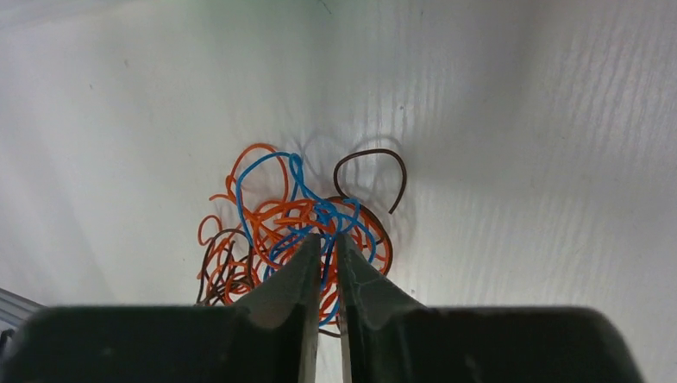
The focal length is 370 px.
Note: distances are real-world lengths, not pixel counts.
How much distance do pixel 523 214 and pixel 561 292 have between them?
41 millimetres

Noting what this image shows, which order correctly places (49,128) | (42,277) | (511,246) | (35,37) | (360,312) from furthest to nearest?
(42,277)
(49,128)
(35,37)
(511,246)
(360,312)

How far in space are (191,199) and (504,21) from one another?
7.88 inches

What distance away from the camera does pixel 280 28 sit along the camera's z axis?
16.6 centimetres

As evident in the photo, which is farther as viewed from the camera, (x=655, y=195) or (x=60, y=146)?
(x=60, y=146)

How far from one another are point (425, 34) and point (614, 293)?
130mm

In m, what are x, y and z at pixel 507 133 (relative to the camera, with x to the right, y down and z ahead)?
(0.065, -0.022, 0.145)

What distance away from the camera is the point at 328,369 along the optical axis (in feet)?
0.850

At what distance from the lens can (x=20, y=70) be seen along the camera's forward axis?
0.262 meters

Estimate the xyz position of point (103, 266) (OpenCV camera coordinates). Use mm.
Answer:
(-218, 69, 338)

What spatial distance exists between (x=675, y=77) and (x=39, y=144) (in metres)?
0.389

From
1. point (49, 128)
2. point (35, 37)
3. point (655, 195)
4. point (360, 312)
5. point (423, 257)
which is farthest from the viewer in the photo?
point (49, 128)

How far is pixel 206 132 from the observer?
211mm

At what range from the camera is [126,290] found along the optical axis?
0.340 m

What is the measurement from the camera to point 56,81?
250 millimetres

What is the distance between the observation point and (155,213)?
0.266 metres

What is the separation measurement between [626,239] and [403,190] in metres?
0.087

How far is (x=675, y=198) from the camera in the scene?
0.131 metres

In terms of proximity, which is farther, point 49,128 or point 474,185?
point 49,128

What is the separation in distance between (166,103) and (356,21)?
12.6cm

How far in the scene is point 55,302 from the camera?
1.419 feet

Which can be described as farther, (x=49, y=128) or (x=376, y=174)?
(x=49, y=128)

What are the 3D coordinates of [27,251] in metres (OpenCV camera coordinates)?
(-0.345, 0.066, 0.402)
